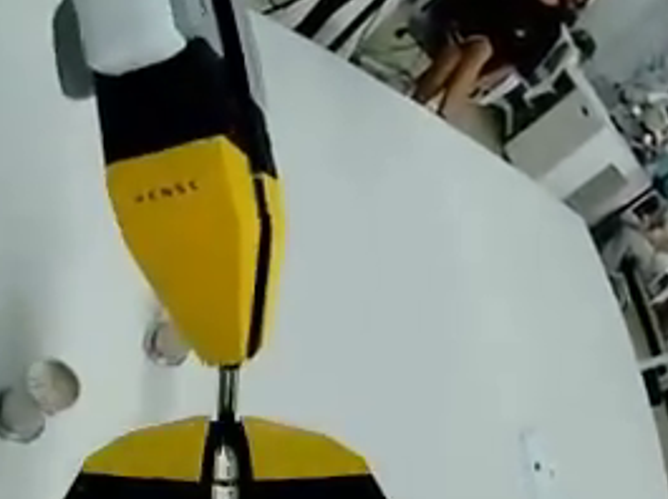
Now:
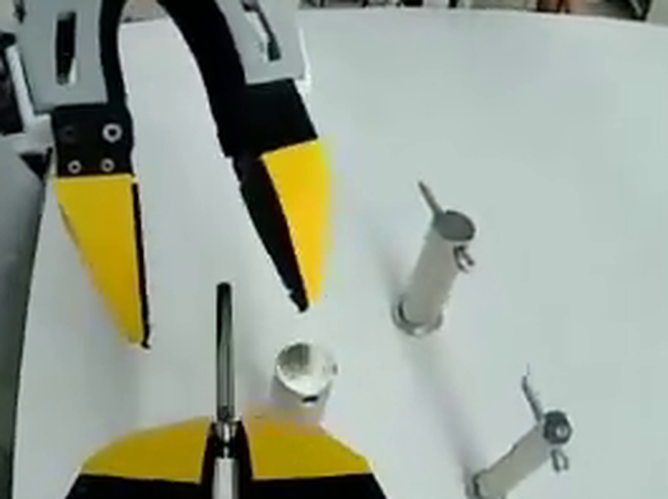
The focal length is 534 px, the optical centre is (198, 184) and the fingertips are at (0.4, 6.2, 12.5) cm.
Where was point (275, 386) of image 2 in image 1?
[24, 391]
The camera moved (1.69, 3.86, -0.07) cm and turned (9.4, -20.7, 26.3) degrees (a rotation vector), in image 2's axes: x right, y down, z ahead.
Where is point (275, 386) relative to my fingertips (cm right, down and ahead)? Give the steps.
In image 1: (24, 391)
Lens distortion: too large to triangulate
Depth by eye ≈ 16.4 cm
Right of the camera ≈ 2.5 cm
Down from the camera ≈ 6.6 cm
From the fingertips = (right, down, depth) - fingertips = (2.5, 6.6, 16.4) - (0.4, 6.2, 12.5) = (2.1, 0.4, 3.9) cm
Would closing now pinch that exact spot? no
